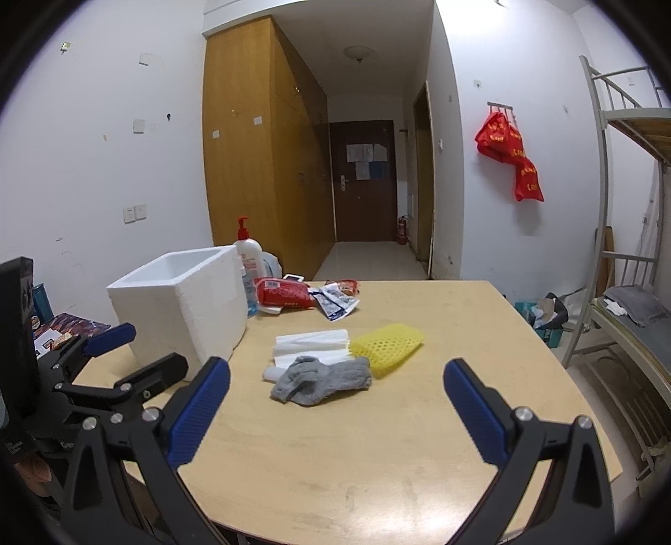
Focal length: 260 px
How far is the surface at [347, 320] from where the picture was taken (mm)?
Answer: The camera is 479 millimeters from the surface at [347, 320].
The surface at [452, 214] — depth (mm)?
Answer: It's 1695 millimeters away.
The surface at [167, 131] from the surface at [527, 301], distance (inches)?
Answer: roughly 111.0 inches
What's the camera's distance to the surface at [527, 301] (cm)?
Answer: Close to 157.2 centimeters.
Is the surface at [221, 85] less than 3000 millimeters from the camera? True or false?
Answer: True
